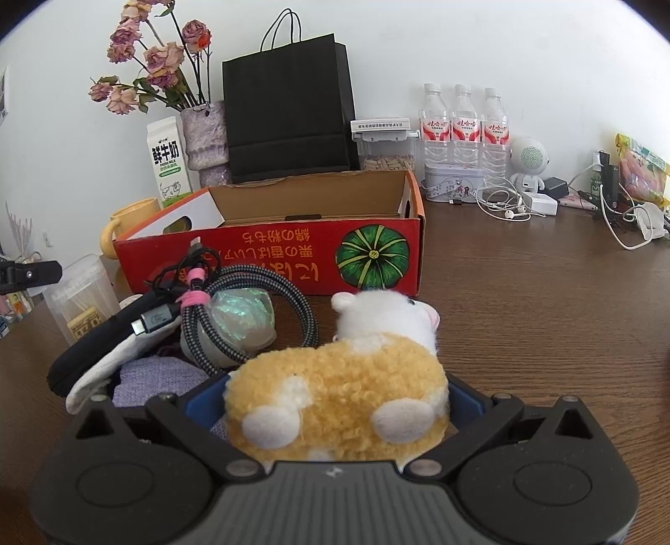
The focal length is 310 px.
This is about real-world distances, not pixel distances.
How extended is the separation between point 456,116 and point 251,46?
0.483 m

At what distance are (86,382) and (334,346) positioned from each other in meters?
0.151

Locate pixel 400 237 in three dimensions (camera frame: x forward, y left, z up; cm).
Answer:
(23.1, -5.0, 5.0)

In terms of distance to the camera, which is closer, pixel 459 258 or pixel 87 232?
pixel 459 258

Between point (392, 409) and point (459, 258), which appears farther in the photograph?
point (459, 258)

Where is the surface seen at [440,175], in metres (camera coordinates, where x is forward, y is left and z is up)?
(0.486, -0.180, 0.219)

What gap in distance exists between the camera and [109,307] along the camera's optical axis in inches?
8.71

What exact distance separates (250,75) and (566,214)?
662mm

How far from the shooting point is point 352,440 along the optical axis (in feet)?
0.326

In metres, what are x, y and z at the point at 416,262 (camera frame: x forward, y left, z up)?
(0.241, -0.064, 0.032)

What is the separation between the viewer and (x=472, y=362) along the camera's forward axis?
191 mm

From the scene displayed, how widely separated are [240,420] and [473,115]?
0.631m

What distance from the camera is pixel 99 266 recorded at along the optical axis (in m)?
0.211

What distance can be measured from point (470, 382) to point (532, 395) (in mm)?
43

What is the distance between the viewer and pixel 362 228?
0.232m

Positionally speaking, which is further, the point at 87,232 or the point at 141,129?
the point at 87,232

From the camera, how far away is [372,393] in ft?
0.335

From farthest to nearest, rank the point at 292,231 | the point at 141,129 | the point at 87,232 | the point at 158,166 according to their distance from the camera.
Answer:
the point at 87,232
the point at 141,129
the point at 158,166
the point at 292,231

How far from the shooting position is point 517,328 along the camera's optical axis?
213 mm

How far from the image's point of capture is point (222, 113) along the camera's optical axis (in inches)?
21.35

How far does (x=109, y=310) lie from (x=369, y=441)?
246 millimetres

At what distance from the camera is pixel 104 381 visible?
0.517 feet

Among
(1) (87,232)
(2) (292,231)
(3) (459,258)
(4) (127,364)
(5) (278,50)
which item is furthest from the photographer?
(1) (87,232)
